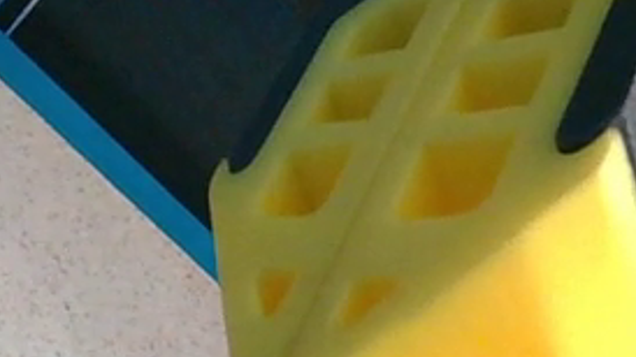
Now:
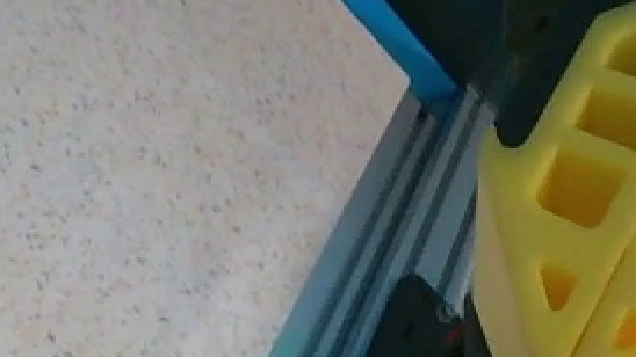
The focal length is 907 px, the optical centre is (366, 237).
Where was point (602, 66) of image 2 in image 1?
moved
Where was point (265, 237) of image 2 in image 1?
out of view
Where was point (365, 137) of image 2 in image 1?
out of view
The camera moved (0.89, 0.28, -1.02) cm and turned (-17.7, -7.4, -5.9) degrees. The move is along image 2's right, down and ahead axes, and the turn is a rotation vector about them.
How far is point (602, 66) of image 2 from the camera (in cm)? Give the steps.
Same point in image 1: it moved, so can't triangulate
Depth: about 12.9 cm
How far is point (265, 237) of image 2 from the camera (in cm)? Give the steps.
Same point in image 1: out of view, so can't triangulate
Depth: about 50.8 cm
